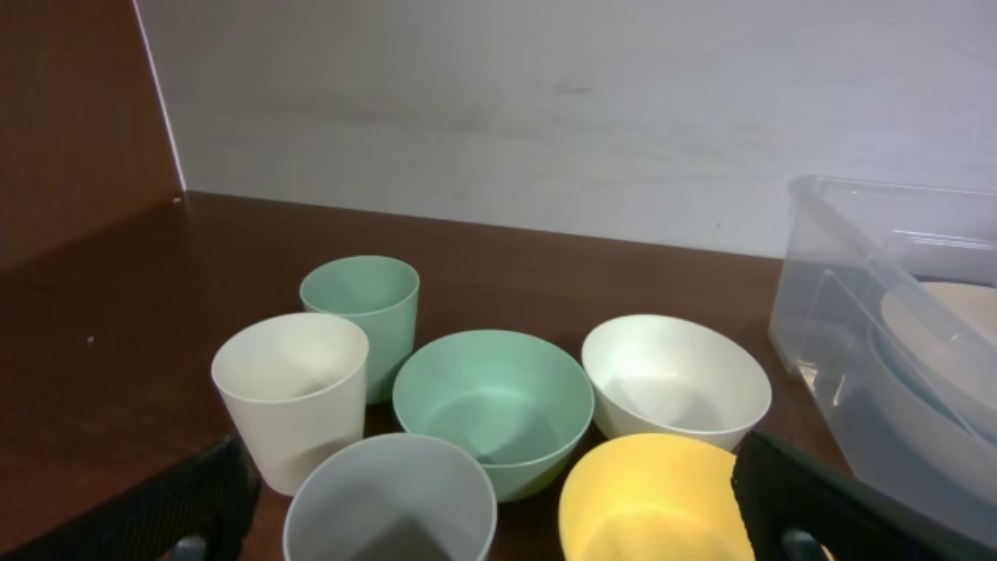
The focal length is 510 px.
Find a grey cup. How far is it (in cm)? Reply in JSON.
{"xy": [396, 499], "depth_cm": 22.9}
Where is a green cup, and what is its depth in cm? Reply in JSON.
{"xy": [362, 289], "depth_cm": 37.3}
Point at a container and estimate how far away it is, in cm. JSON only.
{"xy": [888, 349], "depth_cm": 27.9}
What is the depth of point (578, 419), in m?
0.301
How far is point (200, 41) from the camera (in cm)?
61.1
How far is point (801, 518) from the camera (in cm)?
7.6
